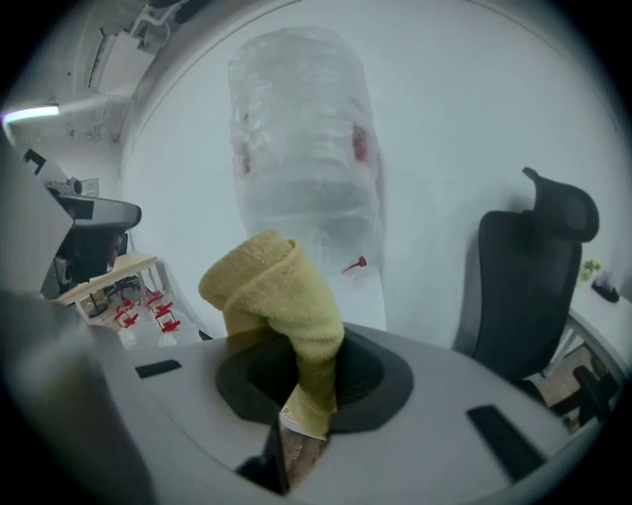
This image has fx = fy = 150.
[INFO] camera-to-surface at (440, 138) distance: 28.8 centimetres
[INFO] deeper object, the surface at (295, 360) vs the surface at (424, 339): the surface at (424, 339)
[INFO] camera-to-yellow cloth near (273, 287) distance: 7.2 centimetres
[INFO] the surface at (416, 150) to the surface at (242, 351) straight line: 50.7 centimetres
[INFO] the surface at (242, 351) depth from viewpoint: 6.2 centimetres
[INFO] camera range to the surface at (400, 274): 40.5 centimetres
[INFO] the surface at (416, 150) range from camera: 32.0 centimetres
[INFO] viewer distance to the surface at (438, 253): 36.4 centimetres
